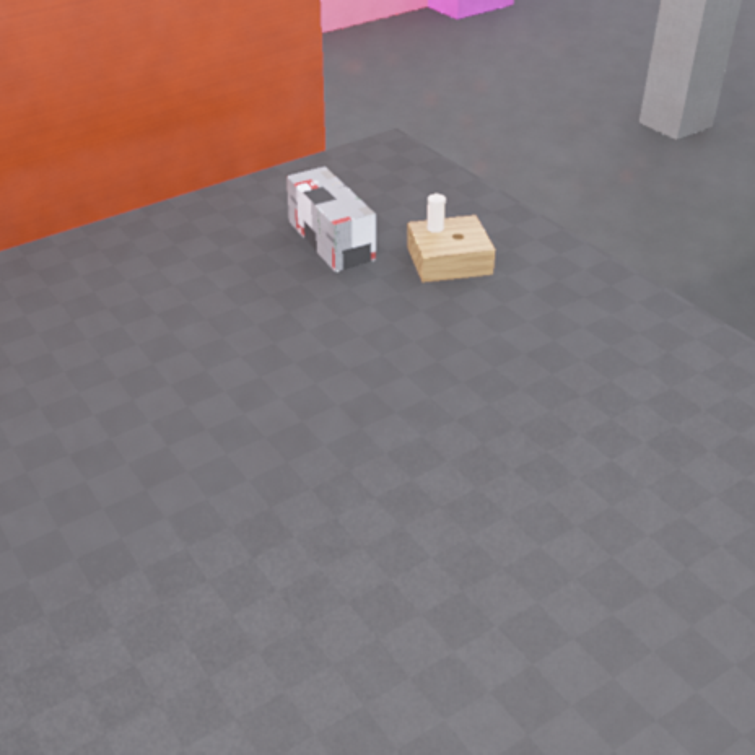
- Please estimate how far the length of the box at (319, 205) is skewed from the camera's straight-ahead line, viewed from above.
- 28°
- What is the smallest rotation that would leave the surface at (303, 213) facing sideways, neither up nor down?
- 0°
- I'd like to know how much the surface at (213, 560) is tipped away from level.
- 0°
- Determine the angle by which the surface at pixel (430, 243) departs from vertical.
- 90°
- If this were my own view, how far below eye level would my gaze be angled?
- 39°
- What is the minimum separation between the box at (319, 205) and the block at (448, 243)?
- 0.04 m
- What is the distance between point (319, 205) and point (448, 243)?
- 0.14 m
